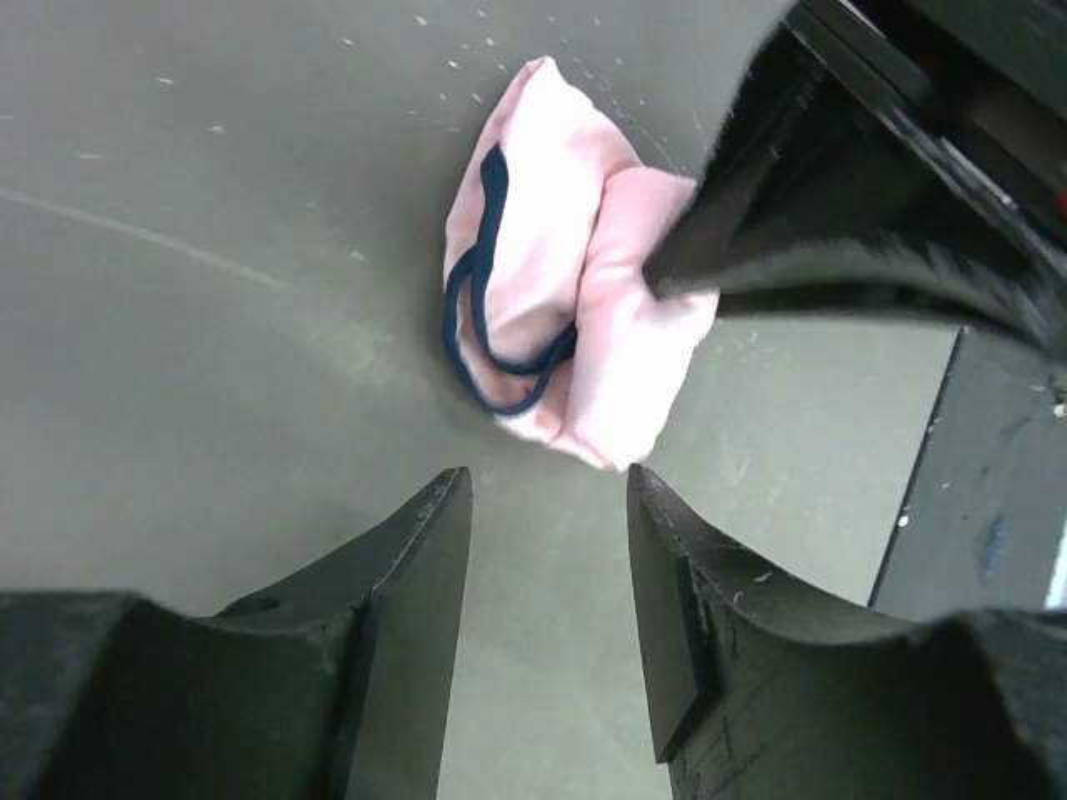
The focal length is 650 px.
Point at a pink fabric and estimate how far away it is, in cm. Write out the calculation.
Location: (587, 212)
Edge pixels: (452, 209), (707, 329)
Size in pixels = √((707 − 452)² + (329 − 209)²) = 282 px
Physical size ≈ 8.8 cm
Depth = focal length × physical size ÷ size in pixels = 650 × 8.8 ÷ 282 = 20.3 cm
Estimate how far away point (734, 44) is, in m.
0.256
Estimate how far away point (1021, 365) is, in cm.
32.8
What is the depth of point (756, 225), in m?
0.166
